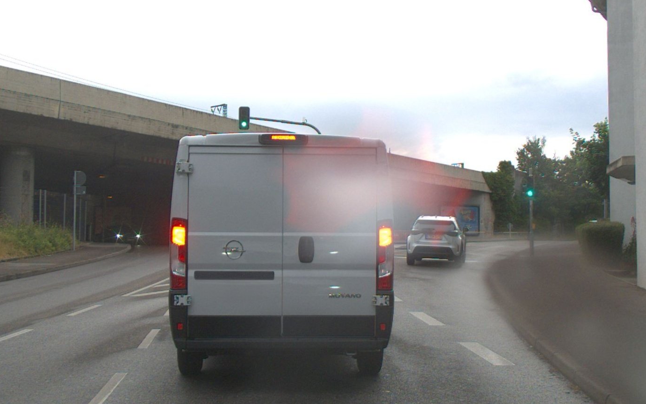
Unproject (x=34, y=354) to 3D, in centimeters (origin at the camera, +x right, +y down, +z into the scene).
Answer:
(-326, 164, 844)

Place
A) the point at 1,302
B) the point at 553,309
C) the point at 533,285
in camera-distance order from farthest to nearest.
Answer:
the point at 533,285
the point at 1,302
the point at 553,309

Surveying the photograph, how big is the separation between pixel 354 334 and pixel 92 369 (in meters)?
2.87

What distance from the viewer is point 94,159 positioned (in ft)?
137

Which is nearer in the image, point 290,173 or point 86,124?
point 290,173

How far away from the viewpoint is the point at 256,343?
6.54 metres

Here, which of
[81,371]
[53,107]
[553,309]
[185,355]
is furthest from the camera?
[53,107]

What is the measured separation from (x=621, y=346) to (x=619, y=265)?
44.9 feet

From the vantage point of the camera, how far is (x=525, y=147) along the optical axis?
8050 centimetres

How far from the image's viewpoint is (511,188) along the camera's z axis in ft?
243

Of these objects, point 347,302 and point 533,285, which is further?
point 533,285

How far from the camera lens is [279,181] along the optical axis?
263 inches

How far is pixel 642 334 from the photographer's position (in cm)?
934

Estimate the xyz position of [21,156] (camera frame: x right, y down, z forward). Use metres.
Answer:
(-14.80, -2.10, 36.67)

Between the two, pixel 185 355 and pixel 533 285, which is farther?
pixel 533 285

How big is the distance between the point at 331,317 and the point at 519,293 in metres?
8.19

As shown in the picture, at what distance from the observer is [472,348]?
9.08 metres

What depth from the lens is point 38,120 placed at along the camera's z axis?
3508cm

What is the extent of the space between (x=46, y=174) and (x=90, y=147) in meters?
17.1

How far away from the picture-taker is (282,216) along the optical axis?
6.68 metres

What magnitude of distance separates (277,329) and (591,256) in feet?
56.7

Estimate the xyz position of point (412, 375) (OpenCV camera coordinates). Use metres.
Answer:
(0.78, 1.43, 6.56)

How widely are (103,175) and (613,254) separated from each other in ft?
122
